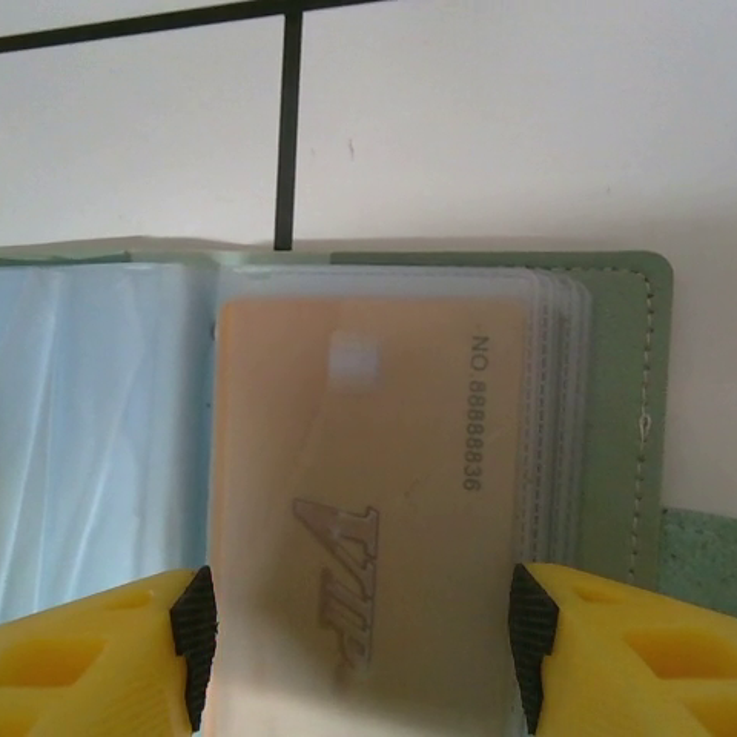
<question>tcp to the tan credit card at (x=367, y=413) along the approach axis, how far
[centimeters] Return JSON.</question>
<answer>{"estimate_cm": 1.8}</answer>
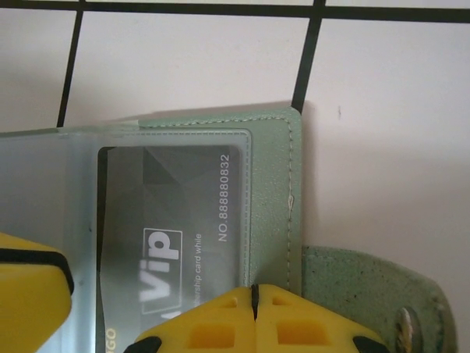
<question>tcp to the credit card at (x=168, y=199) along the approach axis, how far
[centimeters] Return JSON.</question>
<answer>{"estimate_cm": 2.2}</answer>
